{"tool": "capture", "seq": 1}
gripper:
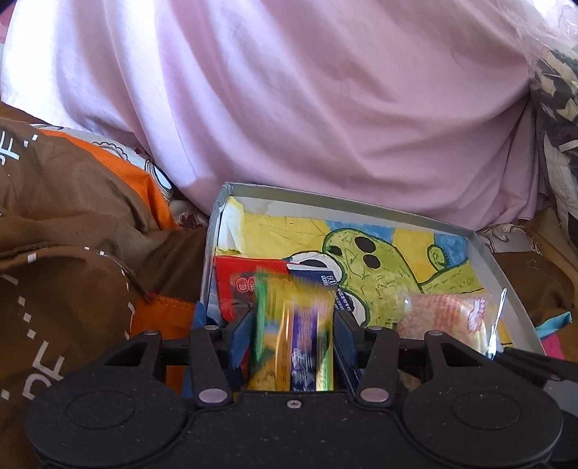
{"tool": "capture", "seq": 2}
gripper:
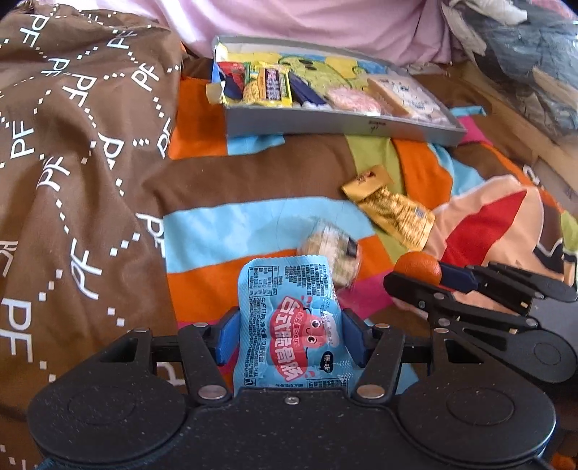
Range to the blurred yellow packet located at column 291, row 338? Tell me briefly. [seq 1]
Around 12.8 centimeters.
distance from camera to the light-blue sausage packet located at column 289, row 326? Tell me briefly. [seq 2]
13.2 centimeters from the camera.
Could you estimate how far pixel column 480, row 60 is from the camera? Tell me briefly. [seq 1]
About 27.9 centimeters from the camera.
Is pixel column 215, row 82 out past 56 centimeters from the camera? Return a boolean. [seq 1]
False
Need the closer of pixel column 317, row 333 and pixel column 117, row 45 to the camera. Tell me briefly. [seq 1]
Pixel column 317, row 333 is the nearer one.
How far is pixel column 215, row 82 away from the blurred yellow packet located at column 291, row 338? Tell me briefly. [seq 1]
About 23.4 centimeters.
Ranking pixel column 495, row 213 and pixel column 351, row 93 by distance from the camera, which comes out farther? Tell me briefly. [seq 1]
Pixel column 495, row 213, by depth.
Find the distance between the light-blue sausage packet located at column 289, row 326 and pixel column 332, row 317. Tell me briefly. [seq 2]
2.2 centimeters or so.
